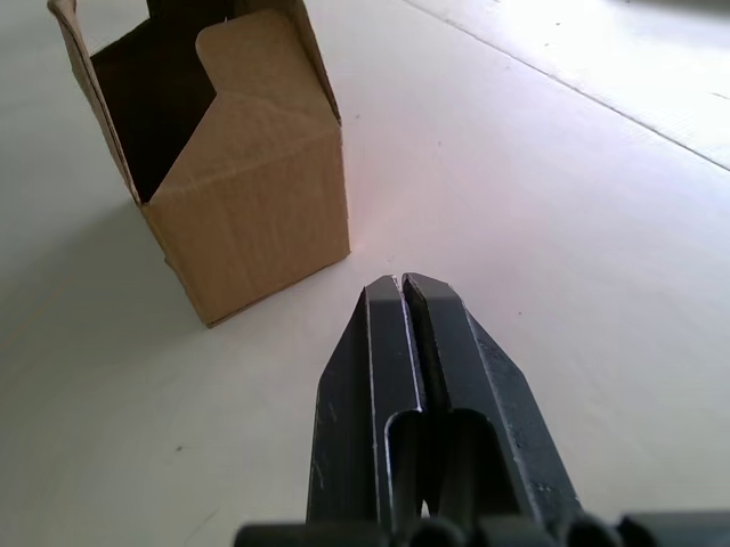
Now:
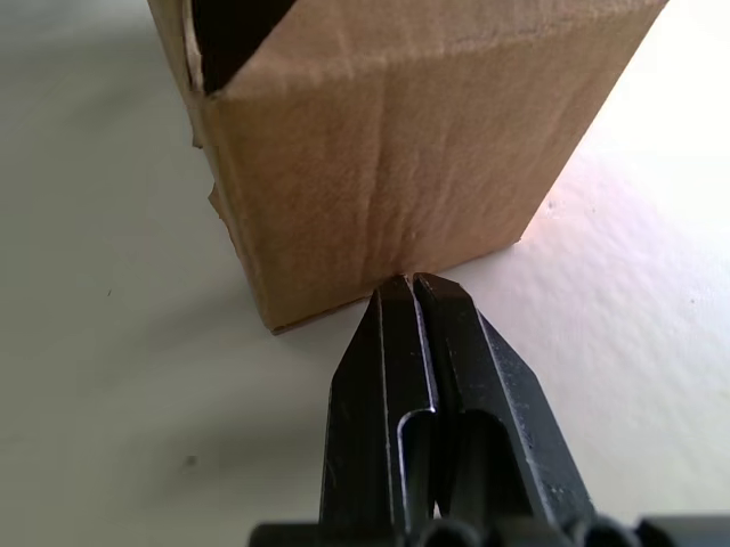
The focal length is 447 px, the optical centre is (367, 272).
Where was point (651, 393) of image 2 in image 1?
hidden
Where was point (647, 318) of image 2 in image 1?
hidden
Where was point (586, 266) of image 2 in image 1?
hidden
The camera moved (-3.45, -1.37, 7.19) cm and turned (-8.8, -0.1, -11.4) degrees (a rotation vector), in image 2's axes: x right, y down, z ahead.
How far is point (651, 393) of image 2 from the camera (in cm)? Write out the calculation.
Same point in image 1: hidden, so can't triangulate
Depth ≈ 10.3 cm
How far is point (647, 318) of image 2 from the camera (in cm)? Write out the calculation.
Same point in image 1: hidden, so can't triangulate
Depth ≈ 11.2 cm
